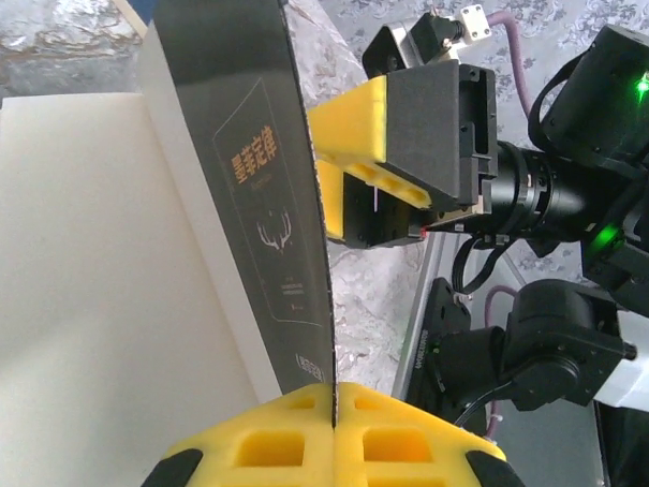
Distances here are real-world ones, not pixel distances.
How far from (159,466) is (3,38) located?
0.764 feet

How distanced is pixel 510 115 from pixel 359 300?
37.0 cm

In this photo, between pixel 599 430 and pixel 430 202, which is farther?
pixel 599 430

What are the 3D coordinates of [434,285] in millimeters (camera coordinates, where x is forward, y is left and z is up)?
(445, -116, -45)

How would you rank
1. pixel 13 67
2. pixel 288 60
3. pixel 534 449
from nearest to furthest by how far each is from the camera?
pixel 288 60 → pixel 13 67 → pixel 534 449

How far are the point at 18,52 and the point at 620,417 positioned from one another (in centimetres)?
98.7

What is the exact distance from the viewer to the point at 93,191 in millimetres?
210

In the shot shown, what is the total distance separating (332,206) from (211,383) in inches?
4.57

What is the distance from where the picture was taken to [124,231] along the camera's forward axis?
0.708ft

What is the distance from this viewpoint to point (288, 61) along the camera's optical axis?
0.08 m

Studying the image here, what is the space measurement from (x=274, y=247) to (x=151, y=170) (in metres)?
0.16

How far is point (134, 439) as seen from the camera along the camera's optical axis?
188 millimetres

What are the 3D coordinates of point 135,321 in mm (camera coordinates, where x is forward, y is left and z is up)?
(205, 93, -38)

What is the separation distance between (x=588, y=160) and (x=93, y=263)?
24.6 centimetres

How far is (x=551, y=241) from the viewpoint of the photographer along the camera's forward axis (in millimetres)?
243

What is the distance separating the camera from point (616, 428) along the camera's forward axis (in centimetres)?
76.8

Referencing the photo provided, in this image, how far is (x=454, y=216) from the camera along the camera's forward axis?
204 millimetres

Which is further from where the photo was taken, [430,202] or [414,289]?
[414,289]

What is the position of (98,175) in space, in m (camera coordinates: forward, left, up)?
(0.214, 0.117, 0.035)

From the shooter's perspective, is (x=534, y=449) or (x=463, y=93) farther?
(x=534, y=449)

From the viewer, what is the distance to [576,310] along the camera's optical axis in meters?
0.28

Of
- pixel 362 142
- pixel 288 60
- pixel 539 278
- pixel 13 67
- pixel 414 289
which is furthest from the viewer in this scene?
pixel 539 278

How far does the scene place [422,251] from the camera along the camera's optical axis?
0.46m
